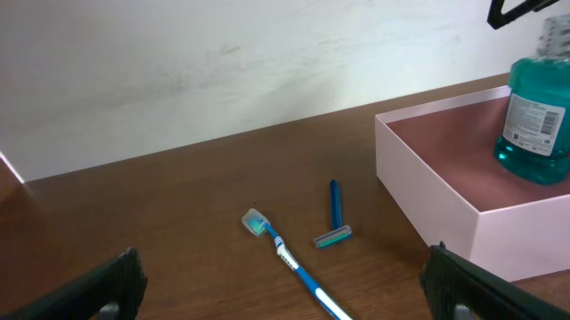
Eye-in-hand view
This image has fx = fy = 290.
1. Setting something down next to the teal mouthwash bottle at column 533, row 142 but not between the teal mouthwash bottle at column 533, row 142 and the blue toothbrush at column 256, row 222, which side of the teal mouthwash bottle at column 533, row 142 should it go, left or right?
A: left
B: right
B
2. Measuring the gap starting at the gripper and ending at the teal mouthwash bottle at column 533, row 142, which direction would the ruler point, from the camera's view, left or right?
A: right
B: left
A
